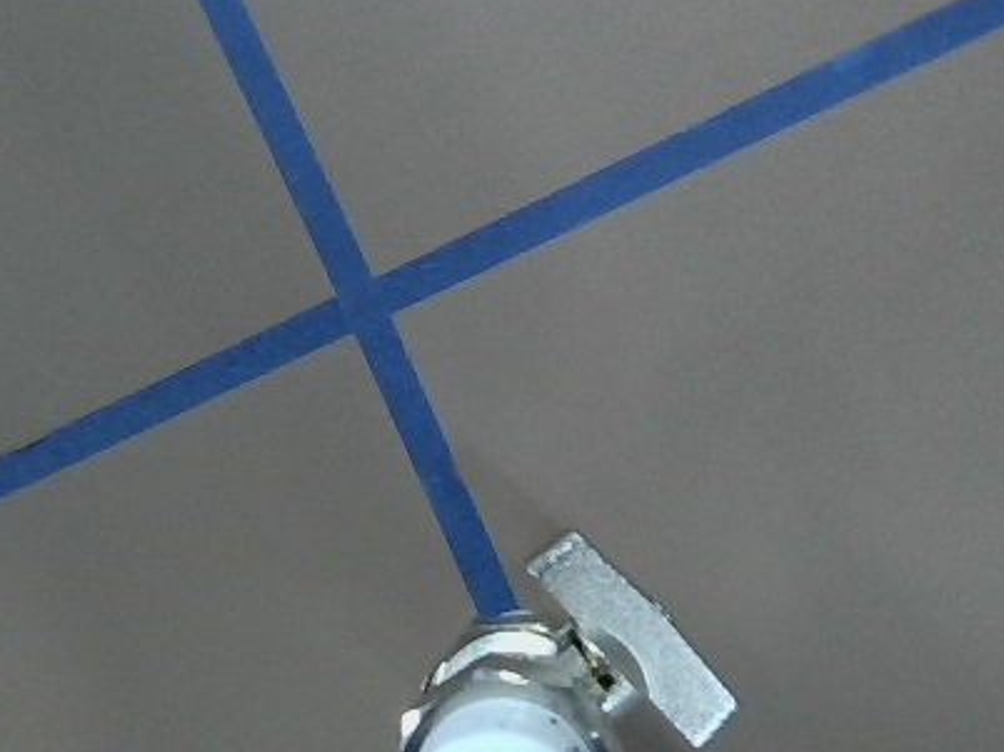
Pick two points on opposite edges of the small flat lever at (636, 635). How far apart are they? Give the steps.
Physical size ≈ 4.7 cm
Edge pixels: (551, 546), (722, 725)
Size in pixels = √((722 - 551)² + (725 - 546)²) = 248 px
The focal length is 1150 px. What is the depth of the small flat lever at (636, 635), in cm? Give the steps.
Distance from the camera = focal length × physical size / size in pixels = 1150 × 4.7 / 248 = 21.8 cm
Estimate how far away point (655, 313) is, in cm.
27.6
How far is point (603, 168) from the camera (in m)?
0.277
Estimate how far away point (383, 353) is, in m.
0.286
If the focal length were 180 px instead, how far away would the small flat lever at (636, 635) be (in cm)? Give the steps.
Distance from the camera = focal length × physical size / size in pixels = 180 × 4.7 / 248 = 3.4 cm
